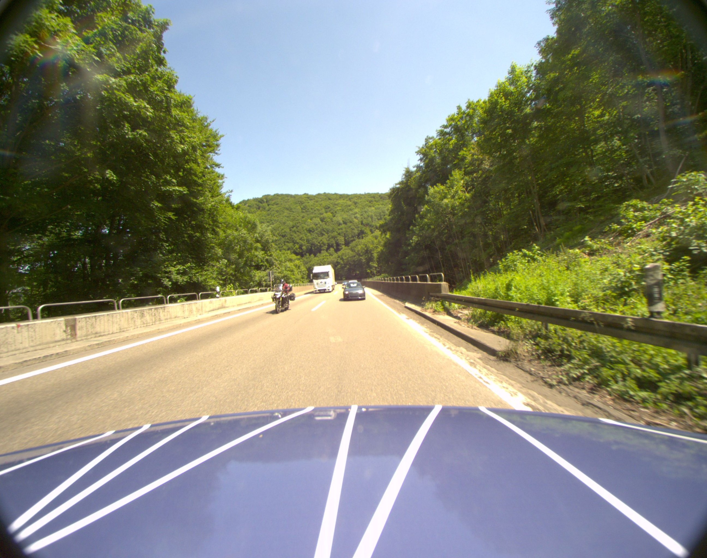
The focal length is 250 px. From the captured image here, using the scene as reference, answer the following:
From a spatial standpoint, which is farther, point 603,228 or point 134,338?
point 603,228

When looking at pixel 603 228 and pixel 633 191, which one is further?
pixel 633 191

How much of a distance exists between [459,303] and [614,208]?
16.4 metres

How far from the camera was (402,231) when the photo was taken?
62.2 meters

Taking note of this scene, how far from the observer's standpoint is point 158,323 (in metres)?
9.78

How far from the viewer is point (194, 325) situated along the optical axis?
1081 centimetres

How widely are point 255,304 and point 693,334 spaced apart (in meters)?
19.9

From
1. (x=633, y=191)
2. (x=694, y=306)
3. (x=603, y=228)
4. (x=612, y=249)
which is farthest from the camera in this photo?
(x=633, y=191)

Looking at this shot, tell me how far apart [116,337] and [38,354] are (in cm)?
196

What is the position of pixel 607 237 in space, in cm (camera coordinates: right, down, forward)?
(1185, -205, 1163)

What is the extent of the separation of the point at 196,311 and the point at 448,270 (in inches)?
2084

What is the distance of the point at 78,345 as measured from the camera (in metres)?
6.97

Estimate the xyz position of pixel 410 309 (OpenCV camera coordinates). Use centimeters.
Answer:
(258, 127, 1150)

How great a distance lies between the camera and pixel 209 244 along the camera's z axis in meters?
22.5

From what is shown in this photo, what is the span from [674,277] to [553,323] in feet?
14.5

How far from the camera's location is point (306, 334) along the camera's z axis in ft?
25.8

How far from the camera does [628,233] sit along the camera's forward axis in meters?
9.80

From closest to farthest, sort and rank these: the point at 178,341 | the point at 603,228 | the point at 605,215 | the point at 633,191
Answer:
the point at 178,341 < the point at 603,228 < the point at 605,215 < the point at 633,191

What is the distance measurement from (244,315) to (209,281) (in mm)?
9941

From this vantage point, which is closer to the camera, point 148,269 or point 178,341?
point 178,341

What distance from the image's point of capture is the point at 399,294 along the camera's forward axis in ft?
60.4

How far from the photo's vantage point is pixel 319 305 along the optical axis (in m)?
16.8

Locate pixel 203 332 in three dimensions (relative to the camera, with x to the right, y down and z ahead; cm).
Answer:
(-556, 188, 914)
